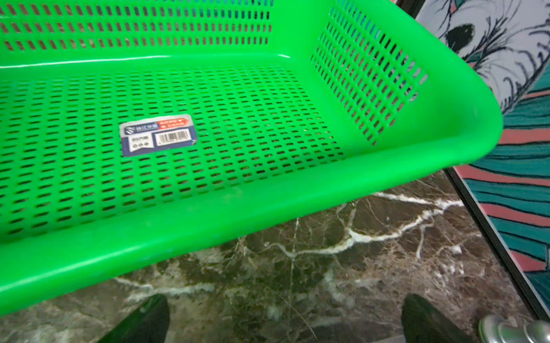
Report the depth value at the small metal knob at 516,336. Answer in centimeters. Answer in JSON.
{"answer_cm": 15.8}
Report the depth value at pixel 391,320. Answer in centimeters. Answer in JSON.
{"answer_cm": 15.5}
Report the depth value at pixel 49,149. Answer in centimeters. Answer in JSON.
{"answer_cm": 17.8}
Report the depth value at pixel 197,151. Answer in centimeters. Answer in JSON.
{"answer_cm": 19.9}
